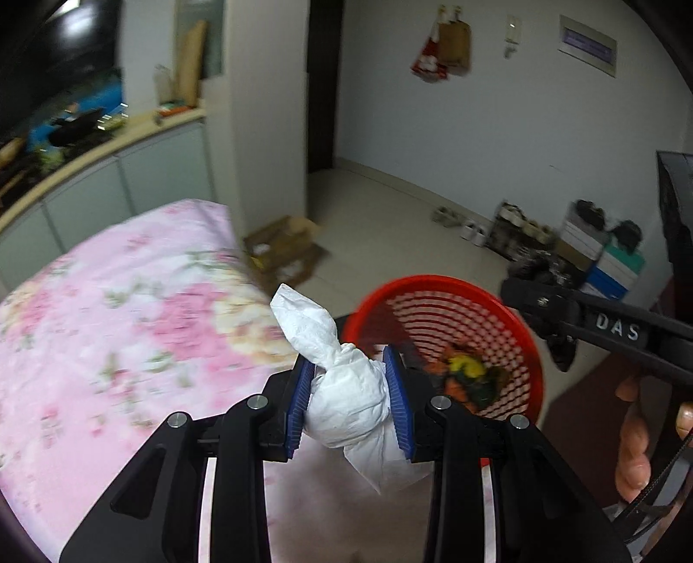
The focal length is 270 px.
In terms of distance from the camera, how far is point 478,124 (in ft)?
4.33

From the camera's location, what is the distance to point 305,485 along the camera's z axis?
124 mm

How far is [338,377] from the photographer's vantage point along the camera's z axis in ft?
0.31

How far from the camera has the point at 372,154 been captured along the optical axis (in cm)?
202.6

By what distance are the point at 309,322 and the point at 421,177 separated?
2029 millimetres

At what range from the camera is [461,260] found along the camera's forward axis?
1408 mm

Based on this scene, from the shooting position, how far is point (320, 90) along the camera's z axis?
1704mm

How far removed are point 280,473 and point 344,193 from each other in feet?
6.35

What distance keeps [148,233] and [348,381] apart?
0.36 m

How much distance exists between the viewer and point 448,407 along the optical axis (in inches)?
2.76

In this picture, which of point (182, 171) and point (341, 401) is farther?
point (182, 171)

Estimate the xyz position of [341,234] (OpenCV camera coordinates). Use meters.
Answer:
(-0.021, -0.300, 1.497)

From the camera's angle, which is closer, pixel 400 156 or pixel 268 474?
pixel 268 474

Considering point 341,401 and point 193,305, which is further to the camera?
point 193,305

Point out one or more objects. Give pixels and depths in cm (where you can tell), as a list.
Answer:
- red mesh basket [516, 321]
- crumpled white paper wad [342, 381]: 9.3 cm
- pink floral cloth [108, 312]

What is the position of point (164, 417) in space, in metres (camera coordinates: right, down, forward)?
(-0.130, 0.093, 0.142)

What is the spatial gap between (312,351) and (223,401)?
104 mm

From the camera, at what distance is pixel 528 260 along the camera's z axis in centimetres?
13.8
